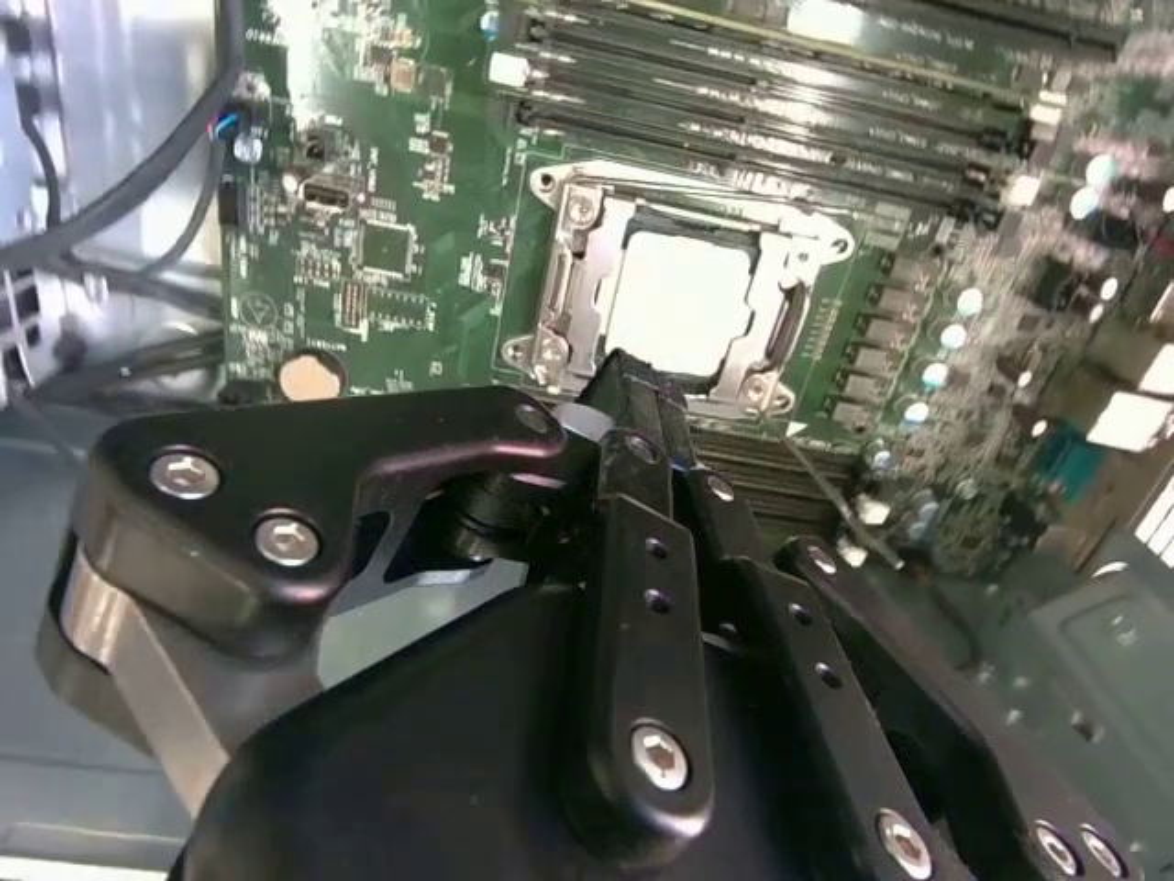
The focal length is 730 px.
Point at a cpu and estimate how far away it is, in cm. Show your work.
Position in the image: (683, 289)
Opposite edges: (618, 290), (746, 321)
Apparent size = √((746 − 618)² + (321 − 290)²) = 132 px
Physical size ≈ 4.3 cm
Depth = focal length × physical size ÷ apparent size = 730 × 4.3 ÷ 132 = 23.8 cm
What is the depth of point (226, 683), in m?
0.07
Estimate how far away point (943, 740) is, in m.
0.10
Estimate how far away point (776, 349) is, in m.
0.24
